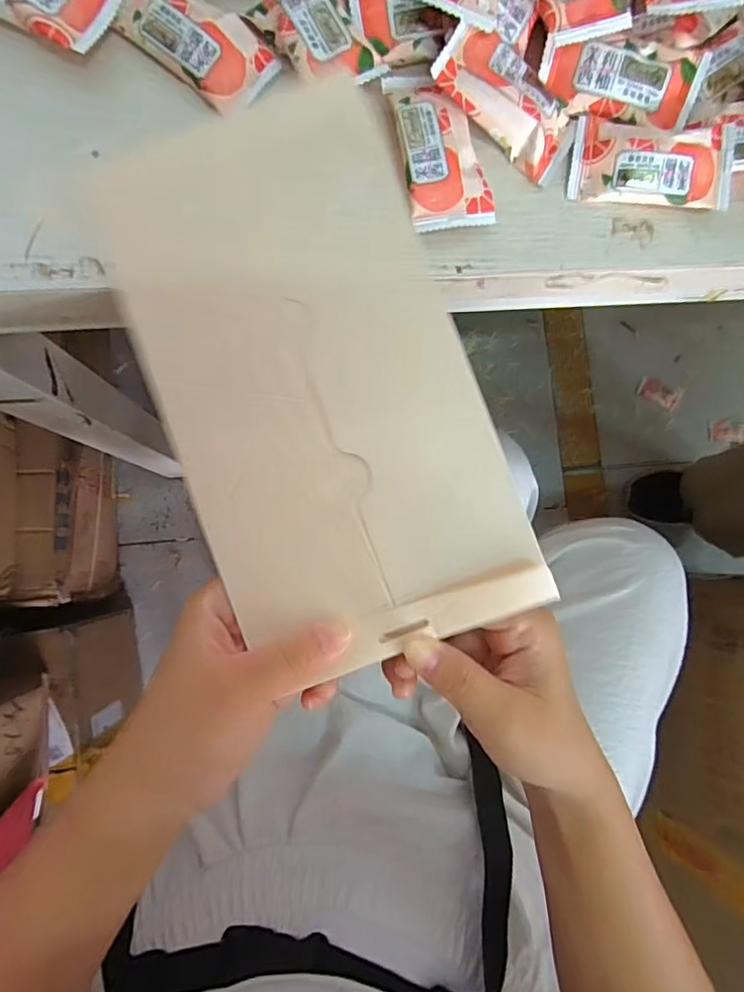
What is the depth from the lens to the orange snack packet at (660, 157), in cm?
26.7
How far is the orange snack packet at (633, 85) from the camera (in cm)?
26.5
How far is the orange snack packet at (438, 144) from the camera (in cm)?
25.7
